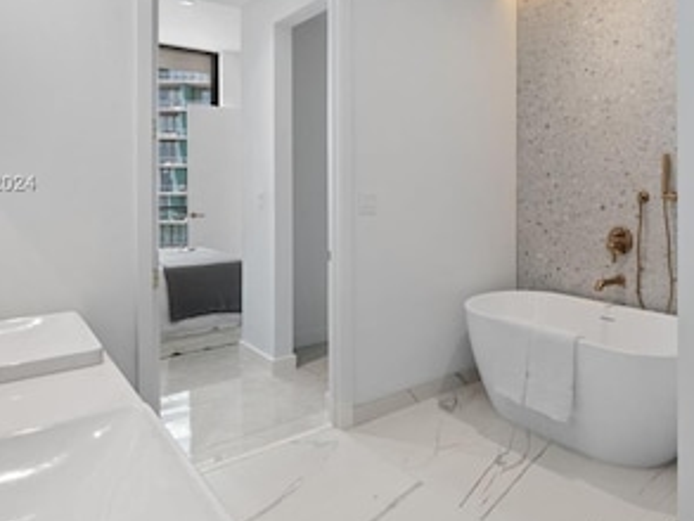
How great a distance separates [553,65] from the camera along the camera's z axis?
316 cm

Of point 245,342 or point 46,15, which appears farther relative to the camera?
point 245,342

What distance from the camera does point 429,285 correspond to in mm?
3251

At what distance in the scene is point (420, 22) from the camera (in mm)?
3003

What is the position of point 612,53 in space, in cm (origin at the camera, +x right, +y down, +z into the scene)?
(148, -116, 282)

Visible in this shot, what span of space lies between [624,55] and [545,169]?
833 mm

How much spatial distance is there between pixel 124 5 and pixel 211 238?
152 inches

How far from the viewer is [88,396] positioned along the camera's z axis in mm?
1520

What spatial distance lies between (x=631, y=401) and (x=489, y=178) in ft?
5.34

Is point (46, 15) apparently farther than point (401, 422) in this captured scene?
No

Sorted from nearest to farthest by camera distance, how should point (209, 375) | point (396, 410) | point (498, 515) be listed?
1. point (498, 515)
2. point (396, 410)
3. point (209, 375)

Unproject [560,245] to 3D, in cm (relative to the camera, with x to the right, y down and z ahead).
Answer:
(131, -9, 327)

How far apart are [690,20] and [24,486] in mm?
1976

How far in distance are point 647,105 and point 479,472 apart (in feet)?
6.53

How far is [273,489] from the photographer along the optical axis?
258 cm

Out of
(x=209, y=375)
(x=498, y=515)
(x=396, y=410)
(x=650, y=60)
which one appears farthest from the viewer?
(x=209, y=375)

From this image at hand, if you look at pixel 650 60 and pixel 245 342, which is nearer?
pixel 650 60

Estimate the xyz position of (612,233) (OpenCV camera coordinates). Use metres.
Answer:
(1.48, -0.14, 2.91)

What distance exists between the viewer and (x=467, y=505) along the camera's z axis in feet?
7.49

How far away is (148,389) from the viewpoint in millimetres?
2520

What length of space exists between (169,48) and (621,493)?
19.1 ft

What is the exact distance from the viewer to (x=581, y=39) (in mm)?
2968

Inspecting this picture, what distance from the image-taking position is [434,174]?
10.4 feet
